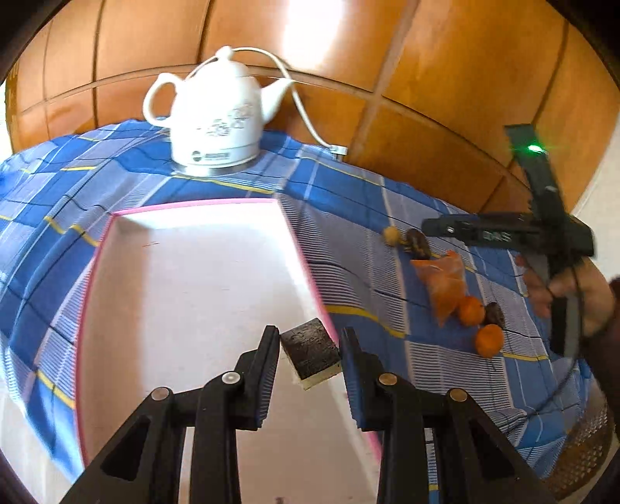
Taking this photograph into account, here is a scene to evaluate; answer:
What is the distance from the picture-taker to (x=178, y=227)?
0.227 metres

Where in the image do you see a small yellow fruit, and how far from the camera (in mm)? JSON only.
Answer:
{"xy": [391, 235], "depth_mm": 300}

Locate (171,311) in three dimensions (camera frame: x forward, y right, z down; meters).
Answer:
(0.170, -0.111, 0.033)

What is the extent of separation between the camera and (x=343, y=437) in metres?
0.138

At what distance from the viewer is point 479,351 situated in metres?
0.216

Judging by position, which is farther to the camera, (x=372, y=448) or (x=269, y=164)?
(x=269, y=164)

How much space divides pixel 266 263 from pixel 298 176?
19.1cm

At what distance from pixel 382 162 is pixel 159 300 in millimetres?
498

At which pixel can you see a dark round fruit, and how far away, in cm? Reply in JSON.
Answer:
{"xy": [494, 314], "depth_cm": 25.2}

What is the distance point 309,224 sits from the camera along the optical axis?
0.267m

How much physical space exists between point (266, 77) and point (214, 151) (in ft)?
0.779

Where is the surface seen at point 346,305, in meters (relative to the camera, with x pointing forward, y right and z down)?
(0.203, 0.033, 0.030)

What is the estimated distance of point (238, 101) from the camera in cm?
25.2

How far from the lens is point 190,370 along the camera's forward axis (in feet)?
0.477

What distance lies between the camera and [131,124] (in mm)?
402

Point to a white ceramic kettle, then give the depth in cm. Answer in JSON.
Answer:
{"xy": [215, 120], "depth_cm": 25.4}

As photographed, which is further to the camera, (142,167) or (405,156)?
(405,156)

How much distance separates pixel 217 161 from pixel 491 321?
0.449m

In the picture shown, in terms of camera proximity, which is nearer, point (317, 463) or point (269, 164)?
point (317, 463)

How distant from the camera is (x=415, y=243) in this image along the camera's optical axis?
0.945ft
